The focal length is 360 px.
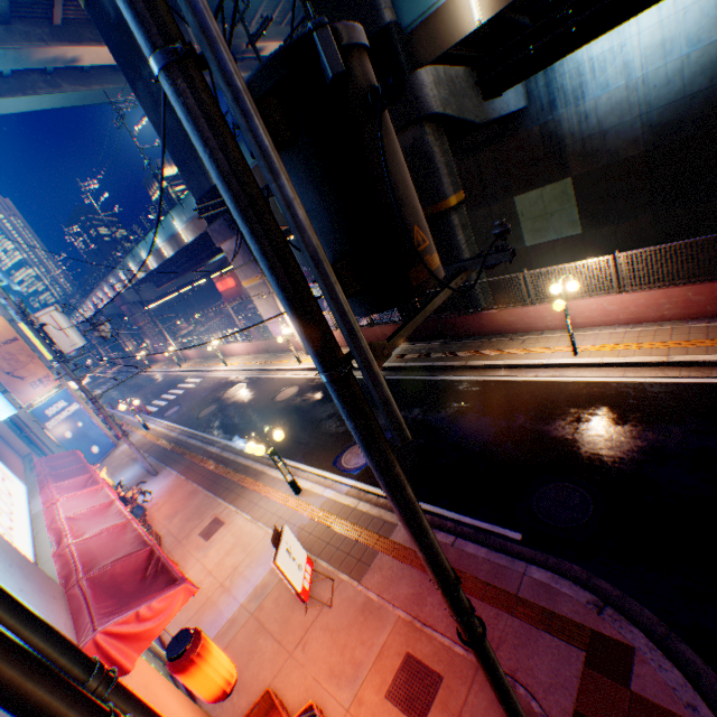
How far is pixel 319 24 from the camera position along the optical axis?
1858mm

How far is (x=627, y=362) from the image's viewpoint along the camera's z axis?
9367 millimetres

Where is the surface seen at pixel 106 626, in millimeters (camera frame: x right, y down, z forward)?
(-2577, 2750, 3674)

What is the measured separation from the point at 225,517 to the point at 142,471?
8488 millimetres

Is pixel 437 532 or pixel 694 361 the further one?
pixel 694 361

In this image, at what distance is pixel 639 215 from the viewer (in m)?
17.9

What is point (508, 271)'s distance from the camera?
2348cm

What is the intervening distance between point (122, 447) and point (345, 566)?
19.4 meters

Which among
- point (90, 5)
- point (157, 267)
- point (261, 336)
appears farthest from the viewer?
point (157, 267)

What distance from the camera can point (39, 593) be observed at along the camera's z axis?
374 cm

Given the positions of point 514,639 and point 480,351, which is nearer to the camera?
point 514,639

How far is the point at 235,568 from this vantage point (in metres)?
8.89

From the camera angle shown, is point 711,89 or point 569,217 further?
point 569,217

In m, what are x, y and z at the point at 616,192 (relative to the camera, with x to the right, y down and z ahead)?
(12.92, -8.32, 17.94)

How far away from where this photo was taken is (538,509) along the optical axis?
23.3 feet

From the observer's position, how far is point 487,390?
1122cm

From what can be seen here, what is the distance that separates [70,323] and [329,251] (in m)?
14.8

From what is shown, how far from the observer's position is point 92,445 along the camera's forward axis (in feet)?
66.2

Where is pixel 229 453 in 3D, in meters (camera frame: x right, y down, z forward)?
(-5.27, 3.86, 14.61)

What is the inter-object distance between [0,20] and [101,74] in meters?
8.73

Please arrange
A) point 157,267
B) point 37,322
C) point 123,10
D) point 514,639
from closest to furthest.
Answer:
point 123,10, point 514,639, point 37,322, point 157,267

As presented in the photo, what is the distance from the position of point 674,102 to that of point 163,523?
26.0m

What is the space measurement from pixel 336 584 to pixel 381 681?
1999 mm
